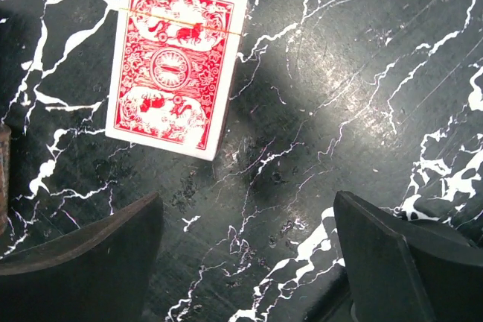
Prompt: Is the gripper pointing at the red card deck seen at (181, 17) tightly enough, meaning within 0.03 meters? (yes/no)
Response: no

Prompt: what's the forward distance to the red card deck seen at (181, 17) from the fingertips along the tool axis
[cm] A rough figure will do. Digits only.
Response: 8

